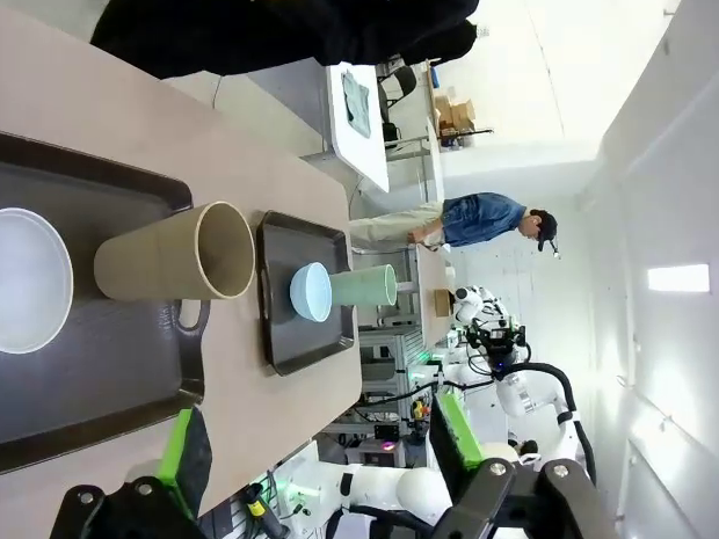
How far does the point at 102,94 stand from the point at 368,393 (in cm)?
240.8

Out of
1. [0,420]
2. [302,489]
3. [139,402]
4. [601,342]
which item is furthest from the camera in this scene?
[601,342]

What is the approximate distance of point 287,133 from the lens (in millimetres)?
2779

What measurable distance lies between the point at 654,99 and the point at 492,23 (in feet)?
8.182

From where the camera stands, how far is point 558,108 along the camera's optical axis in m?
4.039

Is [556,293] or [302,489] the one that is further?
[556,293]

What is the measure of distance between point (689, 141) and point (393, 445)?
3131 mm

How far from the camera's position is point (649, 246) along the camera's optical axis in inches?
119.19

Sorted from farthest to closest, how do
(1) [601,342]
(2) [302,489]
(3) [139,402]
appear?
(1) [601,342], (2) [302,489], (3) [139,402]

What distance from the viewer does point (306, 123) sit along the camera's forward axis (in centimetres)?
312.2

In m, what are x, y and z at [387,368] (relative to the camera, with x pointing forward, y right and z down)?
(2.620, 0.182, 0.625)

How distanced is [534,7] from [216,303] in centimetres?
514.5

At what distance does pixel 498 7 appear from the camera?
4.139 meters

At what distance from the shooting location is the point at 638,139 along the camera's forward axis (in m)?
2.918

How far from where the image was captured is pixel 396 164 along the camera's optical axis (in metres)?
4.200

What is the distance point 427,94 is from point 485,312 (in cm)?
370.6

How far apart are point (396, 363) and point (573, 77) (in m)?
3.769

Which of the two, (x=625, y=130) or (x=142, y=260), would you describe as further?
(x=625, y=130)

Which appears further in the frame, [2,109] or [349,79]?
[349,79]

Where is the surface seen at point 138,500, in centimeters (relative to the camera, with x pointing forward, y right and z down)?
(8.4, -5.5, 5.8)

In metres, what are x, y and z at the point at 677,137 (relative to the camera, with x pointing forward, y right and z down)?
(2.222, 2.206, -0.922)

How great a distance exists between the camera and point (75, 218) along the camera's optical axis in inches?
14.25

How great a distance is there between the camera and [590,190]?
450.1 centimetres
